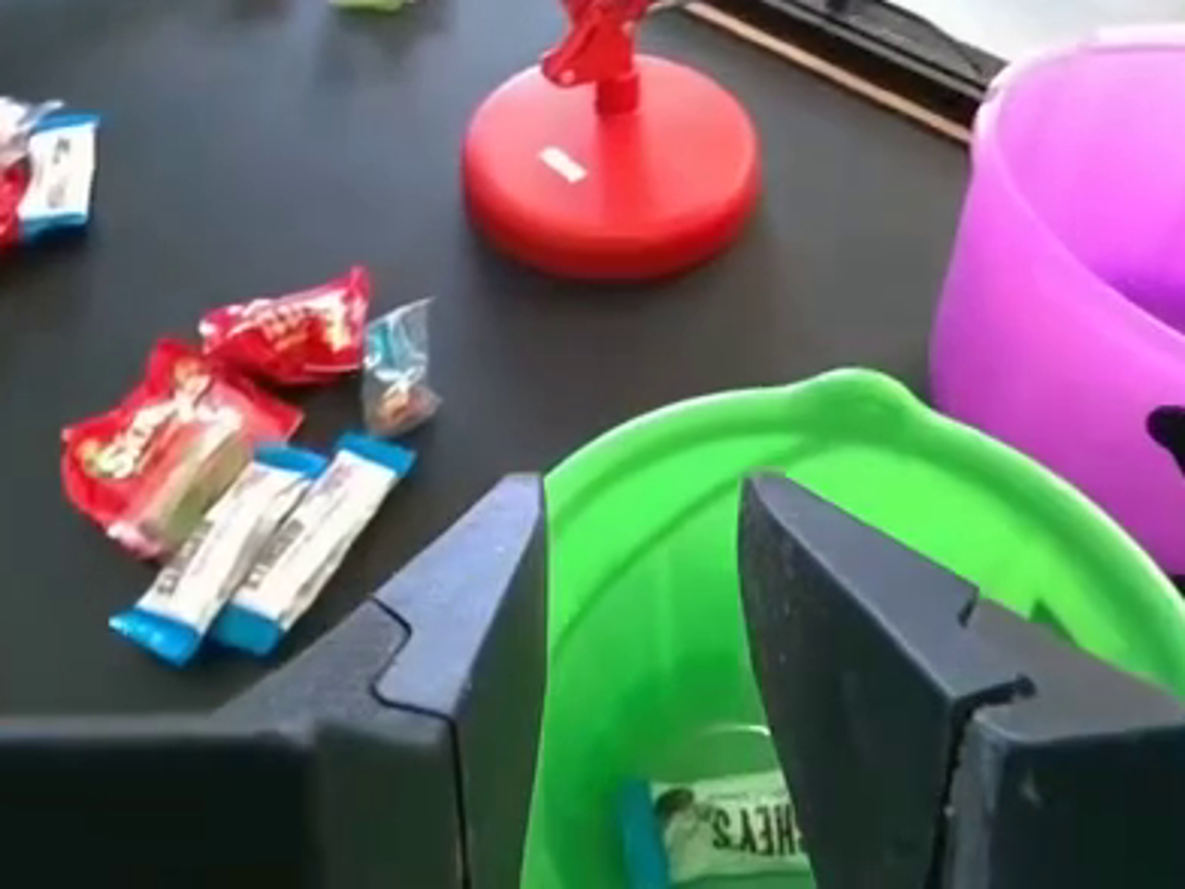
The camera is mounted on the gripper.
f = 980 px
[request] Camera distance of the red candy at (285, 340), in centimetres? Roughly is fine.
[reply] ~42 cm
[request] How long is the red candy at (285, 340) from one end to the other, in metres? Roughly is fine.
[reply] ~0.06 m
